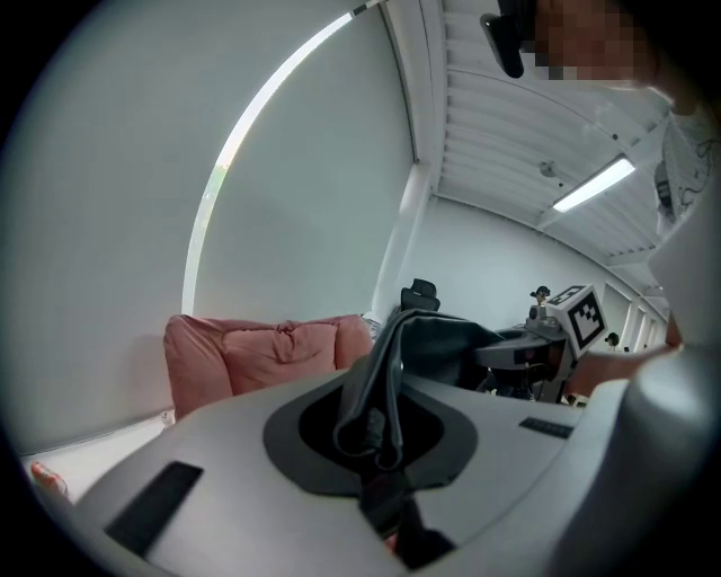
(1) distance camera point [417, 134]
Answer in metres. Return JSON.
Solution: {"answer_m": 1.334}
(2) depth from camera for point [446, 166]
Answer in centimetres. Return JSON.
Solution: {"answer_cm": 202.8}
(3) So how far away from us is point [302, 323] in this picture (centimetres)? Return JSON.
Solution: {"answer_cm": 53.7}
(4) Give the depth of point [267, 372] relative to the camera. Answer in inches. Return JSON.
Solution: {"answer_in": 14.0}
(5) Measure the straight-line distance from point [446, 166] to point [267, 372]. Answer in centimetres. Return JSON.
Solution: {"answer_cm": 298.3}
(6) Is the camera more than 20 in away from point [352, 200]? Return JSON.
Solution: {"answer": true}
